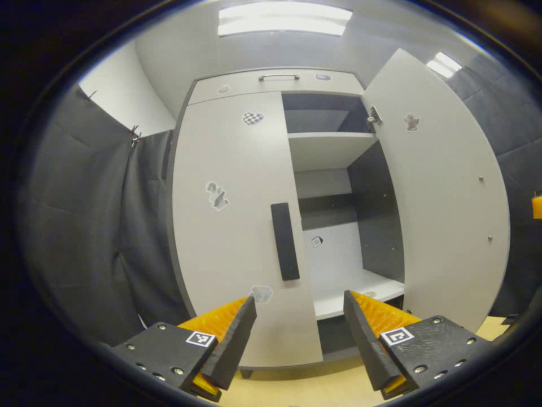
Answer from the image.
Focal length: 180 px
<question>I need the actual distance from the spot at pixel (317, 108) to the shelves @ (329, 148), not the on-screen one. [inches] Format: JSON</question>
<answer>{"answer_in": 6.5}</answer>
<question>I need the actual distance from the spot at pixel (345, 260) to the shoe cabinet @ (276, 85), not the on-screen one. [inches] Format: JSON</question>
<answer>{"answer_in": 28.6}</answer>
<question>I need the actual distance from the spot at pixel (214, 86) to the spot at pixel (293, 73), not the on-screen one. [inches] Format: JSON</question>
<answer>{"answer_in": 9.8}</answer>
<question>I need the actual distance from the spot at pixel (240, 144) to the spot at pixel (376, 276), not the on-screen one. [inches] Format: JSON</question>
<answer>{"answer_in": 23.7}</answer>
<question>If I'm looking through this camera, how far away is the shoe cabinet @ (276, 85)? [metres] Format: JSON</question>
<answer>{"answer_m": 0.418}</answer>
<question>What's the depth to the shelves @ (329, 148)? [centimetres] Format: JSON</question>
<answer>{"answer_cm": 48.9}</answer>
